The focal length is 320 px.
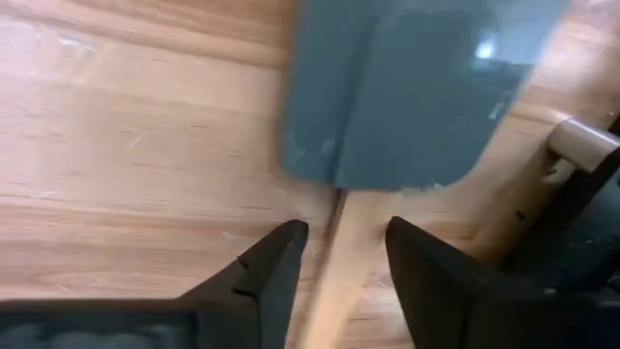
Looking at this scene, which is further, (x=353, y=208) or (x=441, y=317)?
(x=353, y=208)

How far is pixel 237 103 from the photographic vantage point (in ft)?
0.240

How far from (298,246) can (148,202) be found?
1.72 inches

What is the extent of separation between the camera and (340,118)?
7.2 centimetres

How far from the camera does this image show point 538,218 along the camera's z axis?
0.398 ft

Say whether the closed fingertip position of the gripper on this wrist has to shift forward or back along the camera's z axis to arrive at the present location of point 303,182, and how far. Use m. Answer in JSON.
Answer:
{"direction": "back", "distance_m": 0.023}

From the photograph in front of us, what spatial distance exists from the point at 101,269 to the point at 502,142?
13.2cm

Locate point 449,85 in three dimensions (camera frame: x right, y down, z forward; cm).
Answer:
(3.0, -2.0, 7.1)

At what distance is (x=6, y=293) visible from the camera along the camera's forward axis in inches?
3.72

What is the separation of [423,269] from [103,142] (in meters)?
0.083

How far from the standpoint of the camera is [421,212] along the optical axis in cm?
10.7

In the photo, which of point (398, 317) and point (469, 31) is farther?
point (398, 317)

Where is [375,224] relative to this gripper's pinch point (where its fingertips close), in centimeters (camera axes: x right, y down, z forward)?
(0.9, -0.2, -0.5)

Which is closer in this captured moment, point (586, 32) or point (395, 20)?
point (395, 20)

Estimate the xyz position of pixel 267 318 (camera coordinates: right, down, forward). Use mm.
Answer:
(-10, 30, 66)

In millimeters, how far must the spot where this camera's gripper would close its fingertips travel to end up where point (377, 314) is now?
56

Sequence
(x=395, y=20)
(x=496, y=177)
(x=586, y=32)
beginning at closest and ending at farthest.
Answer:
(x=395, y=20) < (x=586, y=32) < (x=496, y=177)

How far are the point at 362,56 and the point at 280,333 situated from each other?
0.068m

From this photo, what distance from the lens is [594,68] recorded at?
0.091m

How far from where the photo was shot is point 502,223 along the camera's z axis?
0.121 meters

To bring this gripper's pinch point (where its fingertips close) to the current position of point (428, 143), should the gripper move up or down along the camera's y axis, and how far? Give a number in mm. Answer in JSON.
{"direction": "up", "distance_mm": 26}

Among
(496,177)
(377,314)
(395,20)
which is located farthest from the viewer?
(377,314)

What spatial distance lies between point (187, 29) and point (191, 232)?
0.183 ft

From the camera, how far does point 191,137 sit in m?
0.076

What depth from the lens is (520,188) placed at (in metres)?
0.113

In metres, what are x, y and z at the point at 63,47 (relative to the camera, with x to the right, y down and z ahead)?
(-0.051, -0.026, 0.062)

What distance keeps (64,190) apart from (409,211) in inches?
3.91
